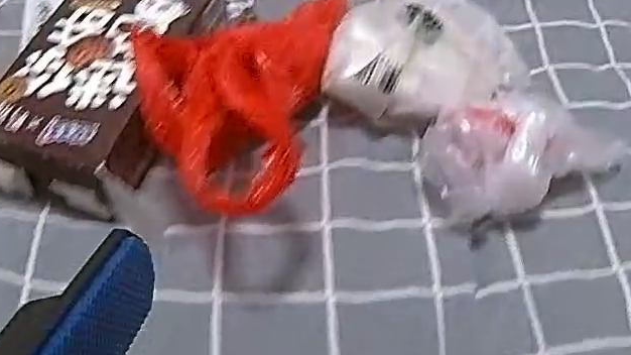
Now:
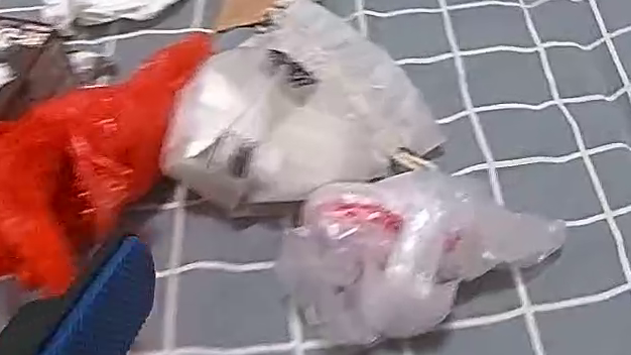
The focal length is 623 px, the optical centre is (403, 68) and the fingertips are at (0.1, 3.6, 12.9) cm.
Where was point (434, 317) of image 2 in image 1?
[537, 196]
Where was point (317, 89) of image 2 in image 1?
[441, 35]
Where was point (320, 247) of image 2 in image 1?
[454, 139]
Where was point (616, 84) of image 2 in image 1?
out of view
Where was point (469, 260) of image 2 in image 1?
[559, 160]
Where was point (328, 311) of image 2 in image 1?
[460, 186]
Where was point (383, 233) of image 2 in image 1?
[501, 132]
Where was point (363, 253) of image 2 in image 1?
[484, 148]
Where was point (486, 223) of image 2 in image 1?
[573, 132]
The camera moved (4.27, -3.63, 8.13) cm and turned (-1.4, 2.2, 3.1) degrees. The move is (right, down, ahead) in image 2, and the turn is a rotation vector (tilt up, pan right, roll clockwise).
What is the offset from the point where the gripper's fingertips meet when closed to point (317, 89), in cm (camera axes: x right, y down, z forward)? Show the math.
Match in image 1: (441, 35)
Lens distortion: small
Corrected for the turn = (441, 35) rotated by (1.4, -2.2, -3.1) degrees = (415, 18)
Disparity in x = 415 - 317 = 98 px
Pixels from centre = 415 - 403 = 12 px
Depth = (focal length * move right - pixels from centre * move ahead) / disparity = (623 * 4.27 - 12 * 8.13) / 98 = (2660.21 - 97.56) / 98 = 2562.65 / 98 = 26.1 cm
Right of the camera = (x - centre x) * depth / focal length = (317 - 403) * 26.1 / 623 = -3.6 cm
Down from the camera = (y - centre y) * depth / focal length = (89 - 68) * 26.1 / 623 = 0.9 cm
Offset = (right, down, depth) - fingertips = (-3.6, 0.9, 26.1) - (0.1, 3.6, 12.9) = (-3.7, -2.7, 13.2) cm
Between the fingers? no
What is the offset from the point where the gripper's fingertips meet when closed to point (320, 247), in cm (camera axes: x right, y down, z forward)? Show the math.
Match in image 1: (454, 139)
Lens distortion: small
Corrected for the turn = (454, 139) rotated by (1.4, -2.2, -3.1) degrees = (433, 121)
Disparity in y = 121 - 247 = -126 px
Pixels from centre = 121 - 68 = 53 px
Depth = (focal length * move down - pixels from centre * move ahead) / disparity = (623 * (-3.63) - 53 * 8.13) / (-126) = (-2261.49 - 430.89) / (-126) = -2692.38 / (-126) = 21.4 cm
Right of the camera ≈ -3.0 cm
Down from the camera ≈ 6.3 cm
Offset = (right, down, depth) - fingertips = (-3.0, 6.3, 21.4) - (0.1, 3.6, 12.9) = (-3.1, 2.7, 8.5) cm
Between the fingers? no
